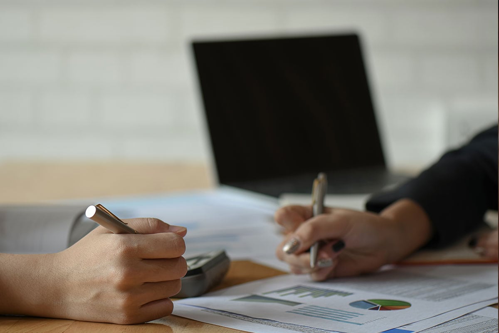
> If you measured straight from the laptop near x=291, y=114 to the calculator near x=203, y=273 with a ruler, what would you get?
Approx. 28.7 inches.
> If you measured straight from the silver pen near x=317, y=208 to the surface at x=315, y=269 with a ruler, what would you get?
Approx. 2.8 inches.
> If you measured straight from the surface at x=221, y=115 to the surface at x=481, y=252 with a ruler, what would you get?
Approx. 22.3 inches.
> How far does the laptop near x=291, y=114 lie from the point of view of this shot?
Approx. 57.3 inches.
